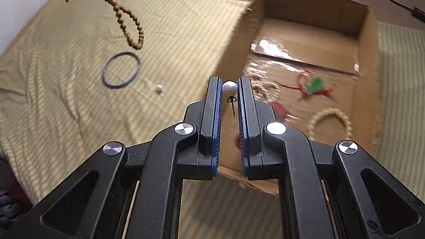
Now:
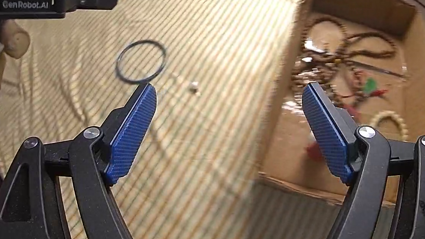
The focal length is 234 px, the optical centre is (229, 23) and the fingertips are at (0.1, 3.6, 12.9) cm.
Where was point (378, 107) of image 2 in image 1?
[321, 105]
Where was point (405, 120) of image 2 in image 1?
[350, 118]
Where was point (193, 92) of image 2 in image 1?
[158, 93]
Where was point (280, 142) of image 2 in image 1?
[224, 134]
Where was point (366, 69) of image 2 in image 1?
[313, 69]
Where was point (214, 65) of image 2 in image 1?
[176, 70]
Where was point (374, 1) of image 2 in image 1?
[324, 4]
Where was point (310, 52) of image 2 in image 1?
[259, 56]
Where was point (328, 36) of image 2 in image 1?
[280, 40]
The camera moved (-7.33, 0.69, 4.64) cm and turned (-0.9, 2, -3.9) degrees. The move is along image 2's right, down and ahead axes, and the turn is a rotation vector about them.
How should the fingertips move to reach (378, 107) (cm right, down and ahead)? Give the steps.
Same point in image 1: (321, 105)
Lens distortion: too large to triangulate
Estimated depth ~ 21.8 cm
Right of the camera ~ 17.3 cm
Down from the camera ~ 9.8 cm
Offset = (right, down, depth) - fingertips = (17.3, 9.8, 21.8) - (0.1, 3.6, 12.9) = (17.2, 6.2, 8.9) cm
Is that point where the fingertips would close? no
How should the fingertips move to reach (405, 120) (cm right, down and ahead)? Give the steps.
Same point in image 1: (350, 118)
Lens distortion: too large to triangulate
Estimated depth ~ 19.8 cm
Right of the camera ~ 20.6 cm
Down from the camera ~ 11.4 cm
Offset = (right, down, depth) - fingertips = (20.6, 11.4, 19.8) - (0.1, 3.6, 12.9) = (20.5, 7.8, 6.9) cm
Is that point where the fingertips would close? no
